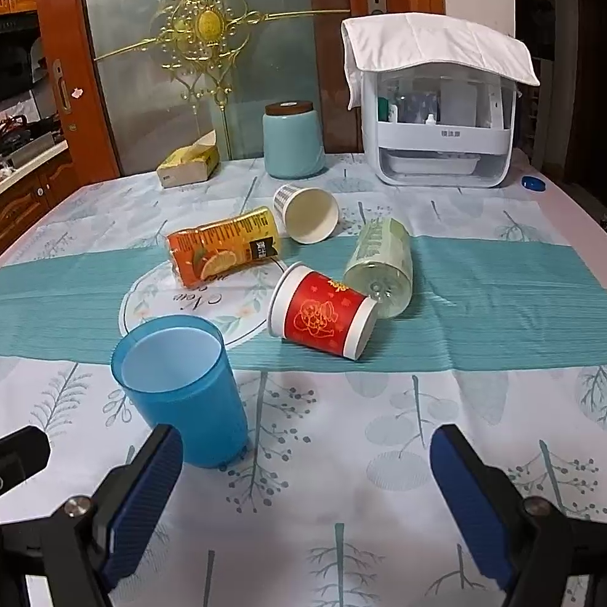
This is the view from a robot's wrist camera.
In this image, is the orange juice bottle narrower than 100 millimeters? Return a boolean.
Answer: true
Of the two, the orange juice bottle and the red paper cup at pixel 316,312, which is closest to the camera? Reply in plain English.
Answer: The red paper cup.
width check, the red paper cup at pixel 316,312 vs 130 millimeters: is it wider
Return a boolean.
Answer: false
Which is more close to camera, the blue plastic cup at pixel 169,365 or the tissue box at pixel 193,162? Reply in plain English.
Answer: the blue plastic cup
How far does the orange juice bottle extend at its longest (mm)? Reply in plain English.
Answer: Looks like 121 millimeters.
